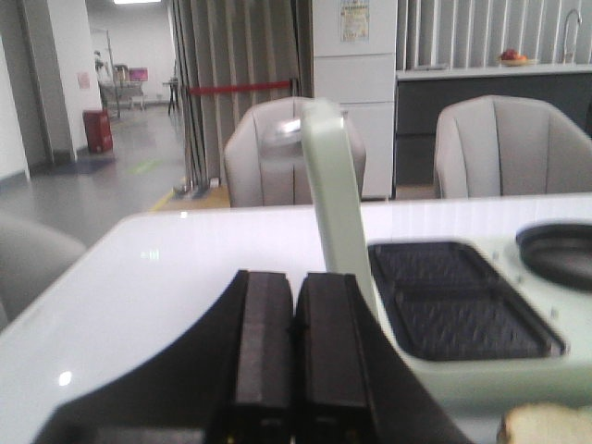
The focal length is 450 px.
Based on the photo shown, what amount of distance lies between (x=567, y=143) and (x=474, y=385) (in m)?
1.206

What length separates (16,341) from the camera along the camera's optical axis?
512 mm

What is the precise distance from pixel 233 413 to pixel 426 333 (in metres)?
0.361

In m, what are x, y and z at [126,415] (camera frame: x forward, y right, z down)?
(0.062, -0.023, 0.029)

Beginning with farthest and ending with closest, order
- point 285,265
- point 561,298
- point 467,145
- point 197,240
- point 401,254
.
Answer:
point 467,145 → point 197,240 → point 285,265 → point 401,254 → point 561,298

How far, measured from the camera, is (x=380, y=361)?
82mm

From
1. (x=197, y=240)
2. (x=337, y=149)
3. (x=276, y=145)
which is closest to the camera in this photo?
(x=337, y=149)

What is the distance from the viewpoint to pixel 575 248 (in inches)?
22.03

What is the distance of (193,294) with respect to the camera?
603 millimetres

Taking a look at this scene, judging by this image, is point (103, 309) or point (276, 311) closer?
point (276, 311)

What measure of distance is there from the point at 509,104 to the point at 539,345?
120.4cm

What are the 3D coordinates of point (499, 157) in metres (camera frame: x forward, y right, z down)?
(1.404, 0.623, -0.134)

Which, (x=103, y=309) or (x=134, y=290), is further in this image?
(x=134, y=290)

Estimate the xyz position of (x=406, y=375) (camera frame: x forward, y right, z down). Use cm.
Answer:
(7.9, 1.9, 3.0)

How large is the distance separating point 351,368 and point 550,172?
1481 mm

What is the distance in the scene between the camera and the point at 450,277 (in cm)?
49.7

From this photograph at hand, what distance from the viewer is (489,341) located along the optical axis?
387mm

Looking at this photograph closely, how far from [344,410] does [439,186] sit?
1.286m

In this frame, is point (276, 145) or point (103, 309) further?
point (103, 309)

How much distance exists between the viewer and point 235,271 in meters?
0.667

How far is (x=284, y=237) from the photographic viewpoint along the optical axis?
0.785 metres

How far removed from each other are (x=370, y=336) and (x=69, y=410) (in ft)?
0.173

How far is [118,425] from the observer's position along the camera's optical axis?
6.0cm
